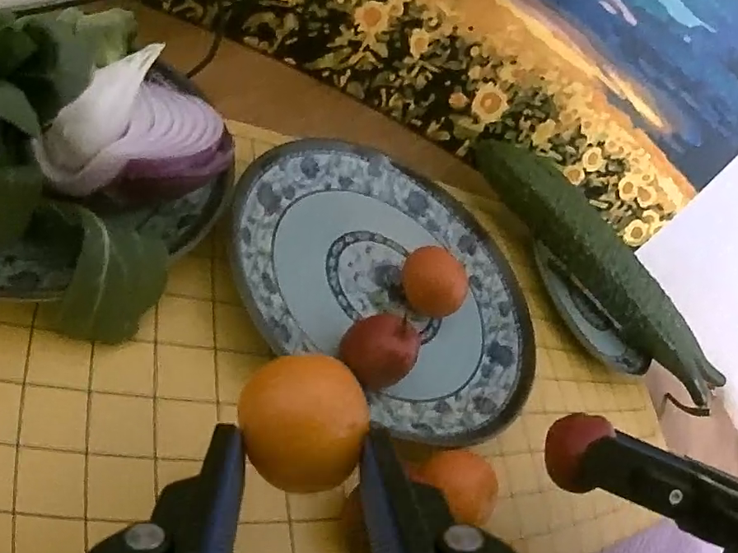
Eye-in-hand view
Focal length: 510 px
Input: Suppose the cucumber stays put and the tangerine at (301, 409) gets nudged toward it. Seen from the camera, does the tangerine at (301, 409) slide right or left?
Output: Right.
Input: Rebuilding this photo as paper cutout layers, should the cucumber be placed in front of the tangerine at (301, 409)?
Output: No.
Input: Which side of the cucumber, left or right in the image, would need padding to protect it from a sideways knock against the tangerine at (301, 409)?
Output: Left.
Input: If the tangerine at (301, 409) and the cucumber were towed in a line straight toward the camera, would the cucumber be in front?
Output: No.
